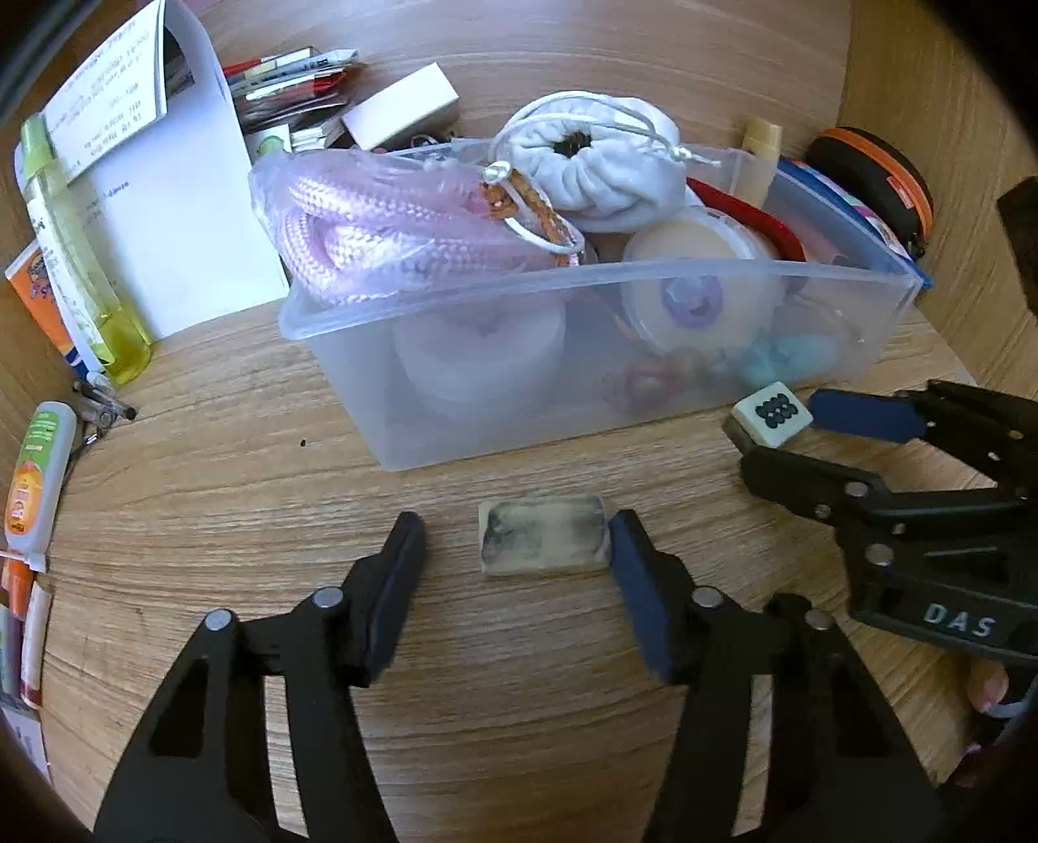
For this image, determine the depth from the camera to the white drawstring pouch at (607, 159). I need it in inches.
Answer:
~4.3 in
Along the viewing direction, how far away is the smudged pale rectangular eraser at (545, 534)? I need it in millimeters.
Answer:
~116 mm
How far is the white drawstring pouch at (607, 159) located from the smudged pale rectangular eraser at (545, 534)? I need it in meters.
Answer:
~0.121 m
